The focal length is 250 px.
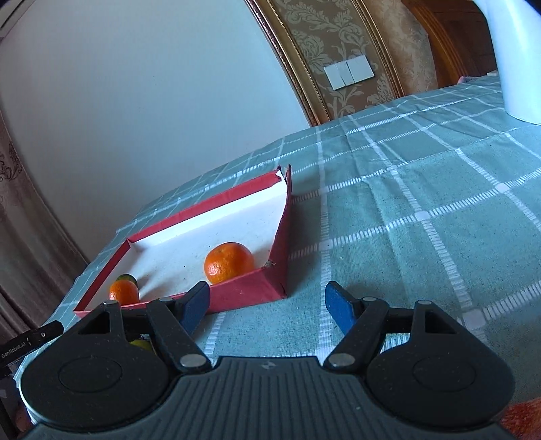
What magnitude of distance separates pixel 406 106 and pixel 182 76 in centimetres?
74.5

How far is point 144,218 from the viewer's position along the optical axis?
66.2cm

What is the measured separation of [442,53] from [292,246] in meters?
1.037

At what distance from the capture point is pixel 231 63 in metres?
0.749

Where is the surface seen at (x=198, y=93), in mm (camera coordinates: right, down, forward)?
(-251, -477, 798)

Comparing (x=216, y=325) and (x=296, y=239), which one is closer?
(x=216, y=325)

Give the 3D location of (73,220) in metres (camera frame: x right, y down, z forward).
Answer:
(-0.945, -0.027, 0.968)

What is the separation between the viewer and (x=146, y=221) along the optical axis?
0.617 meters

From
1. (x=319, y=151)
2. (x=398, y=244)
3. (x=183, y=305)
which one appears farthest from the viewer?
(x=319, y=151)

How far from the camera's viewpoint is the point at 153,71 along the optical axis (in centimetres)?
74.6

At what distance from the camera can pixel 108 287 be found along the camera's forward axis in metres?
0.344

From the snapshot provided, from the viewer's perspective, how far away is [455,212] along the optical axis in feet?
0.549

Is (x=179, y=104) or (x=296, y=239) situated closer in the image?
(x=296, y=239)

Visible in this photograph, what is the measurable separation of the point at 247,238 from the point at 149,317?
0.215 meters

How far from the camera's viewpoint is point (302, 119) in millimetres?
852

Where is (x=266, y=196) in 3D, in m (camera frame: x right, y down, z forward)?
(-0.002, -0.040, 0.345)

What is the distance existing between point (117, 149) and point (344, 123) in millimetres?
860

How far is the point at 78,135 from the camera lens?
81.5 centimetres

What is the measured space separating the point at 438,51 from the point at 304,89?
24.26 inches

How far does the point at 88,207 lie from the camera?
0.957m

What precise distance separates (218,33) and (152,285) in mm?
852

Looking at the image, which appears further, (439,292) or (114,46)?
(114,46)

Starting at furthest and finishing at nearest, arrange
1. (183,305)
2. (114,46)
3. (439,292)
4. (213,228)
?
1. (114,46)
2. (213,228)
3. (439,292)
4. (183,305)
